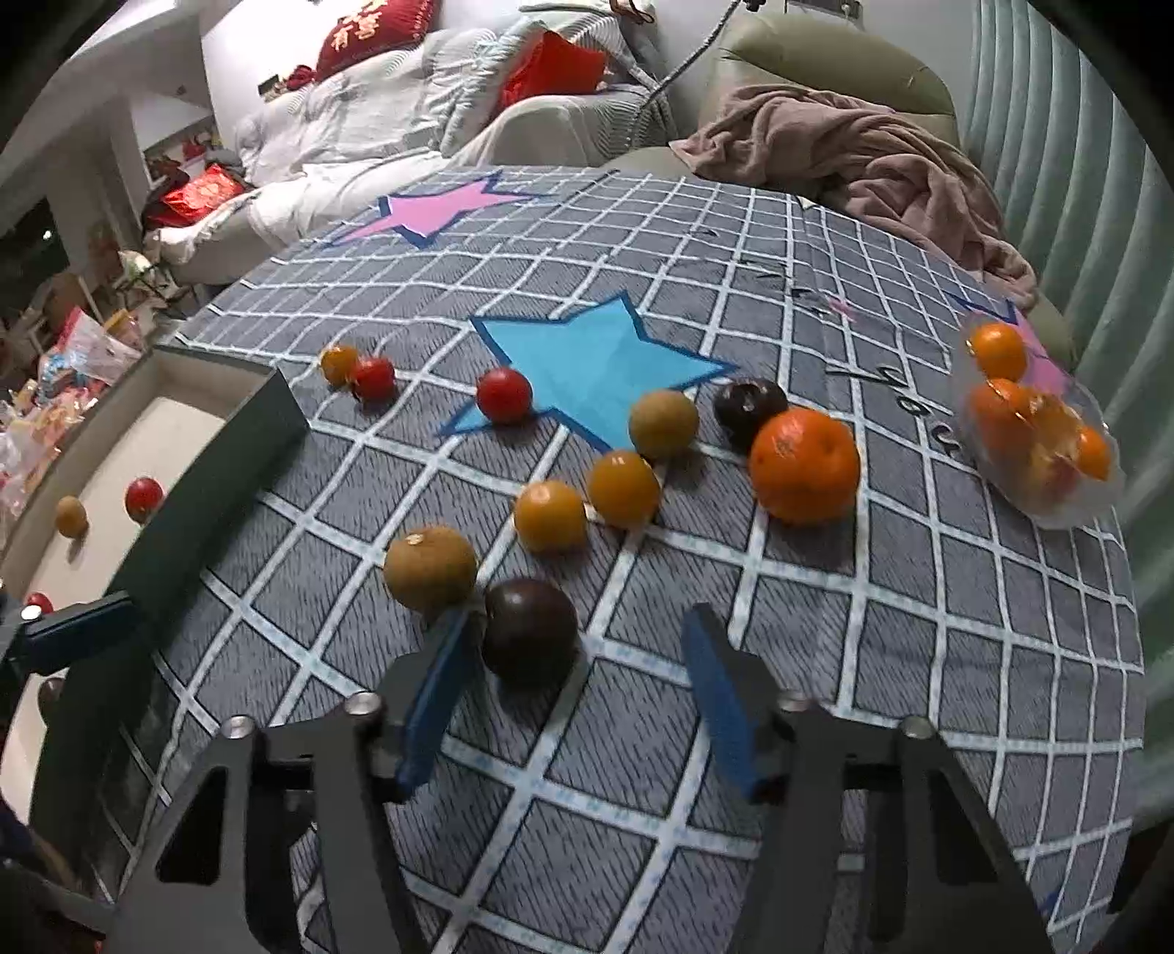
I need the width of the small round yellow-orange fruit at <548, 511>. Give it in mm. -> 21
Depth estimate for the orange at <805, 461>, please. Give it in mm. -> 123
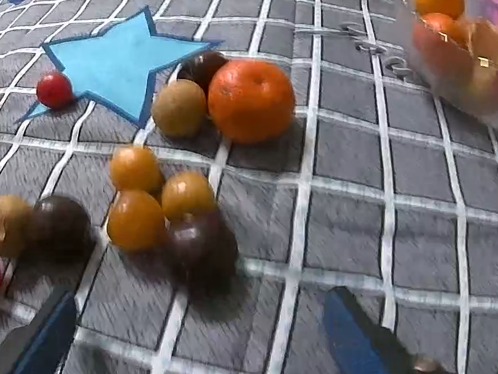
I need the width of the large orange at <250, 94>. Give it in mm. -> 37
Depth estimate for the large orange at <250, 94>, please. Give it in mm. -> 136
